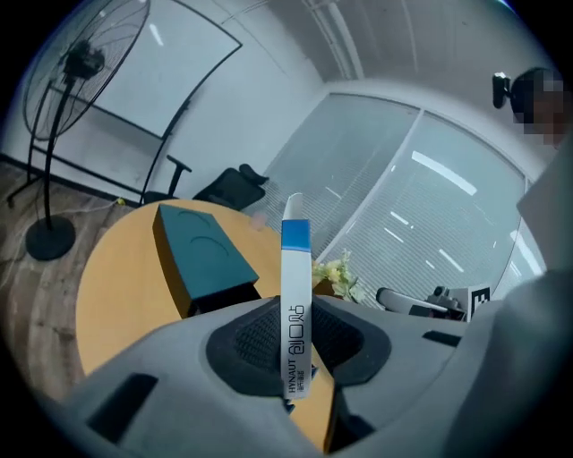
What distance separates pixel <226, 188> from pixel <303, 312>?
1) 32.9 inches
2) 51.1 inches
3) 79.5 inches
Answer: 2
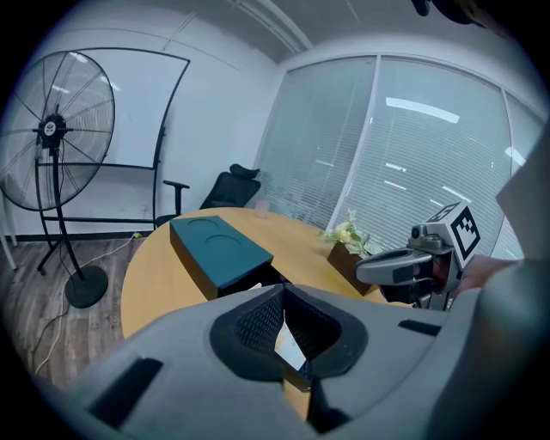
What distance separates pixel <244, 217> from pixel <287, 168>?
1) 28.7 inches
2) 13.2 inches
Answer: 1
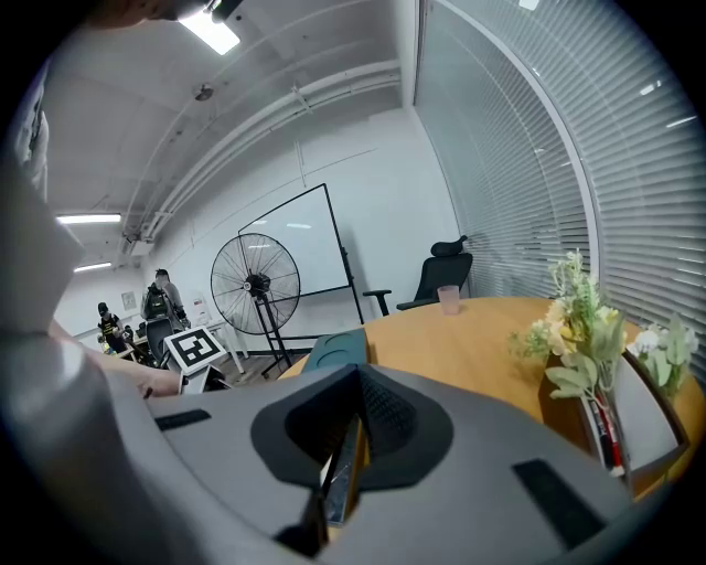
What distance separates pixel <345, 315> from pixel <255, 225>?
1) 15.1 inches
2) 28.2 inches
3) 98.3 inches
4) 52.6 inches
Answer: 4
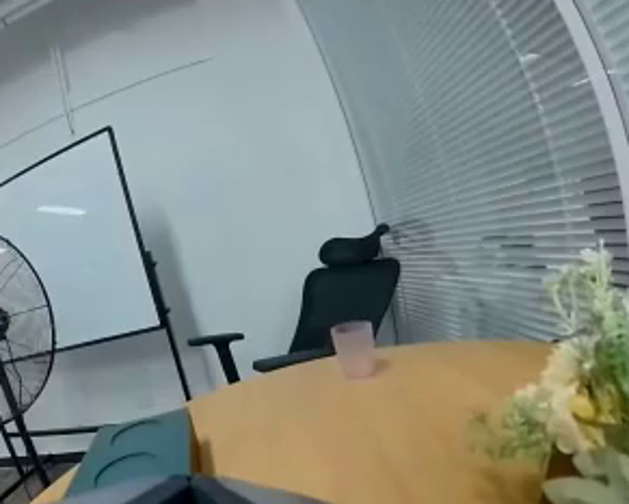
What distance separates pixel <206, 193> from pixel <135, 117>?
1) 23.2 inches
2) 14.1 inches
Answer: 1
